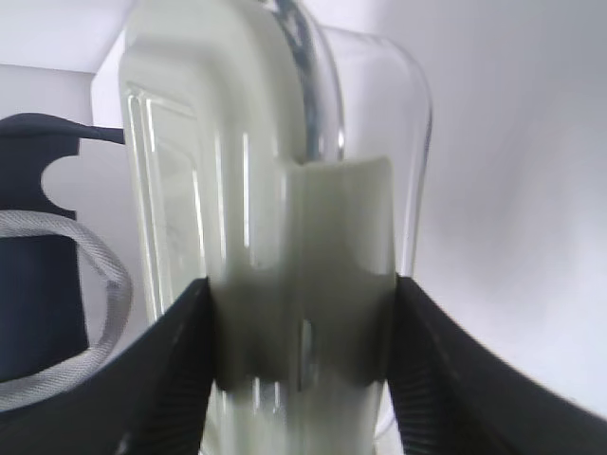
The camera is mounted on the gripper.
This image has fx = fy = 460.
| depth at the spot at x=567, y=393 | 16 cm |
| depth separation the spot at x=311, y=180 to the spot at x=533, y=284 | 9 cm |
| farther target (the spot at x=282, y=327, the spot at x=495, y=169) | the spot at x=495, y=169 |
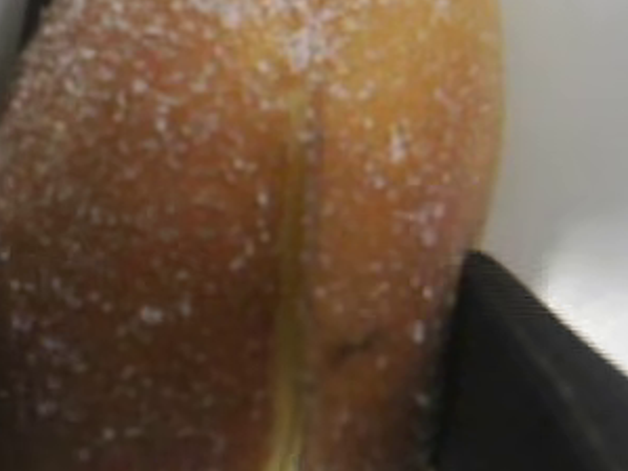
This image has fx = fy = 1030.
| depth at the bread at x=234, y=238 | 10 cm |
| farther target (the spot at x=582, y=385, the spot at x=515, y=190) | the spot at x=515, y=190 |
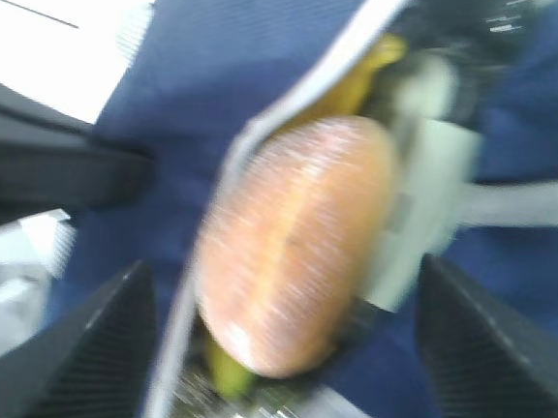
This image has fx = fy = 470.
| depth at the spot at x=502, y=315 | 9 cm |
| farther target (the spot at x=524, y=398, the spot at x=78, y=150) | the spot at x=78, y=150 |
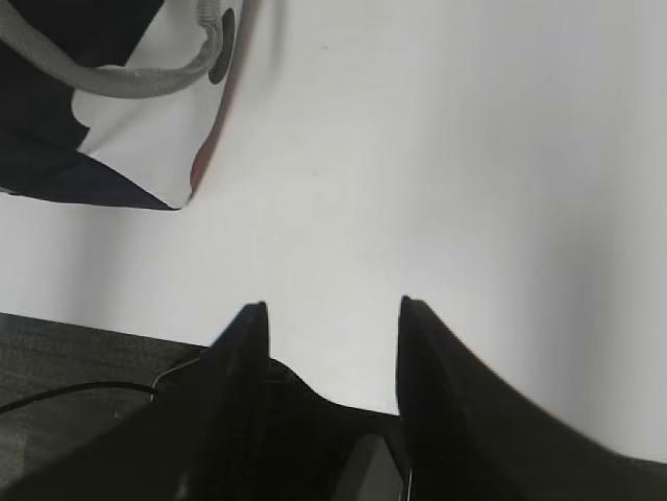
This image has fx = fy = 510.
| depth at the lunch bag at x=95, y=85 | 26 cm |
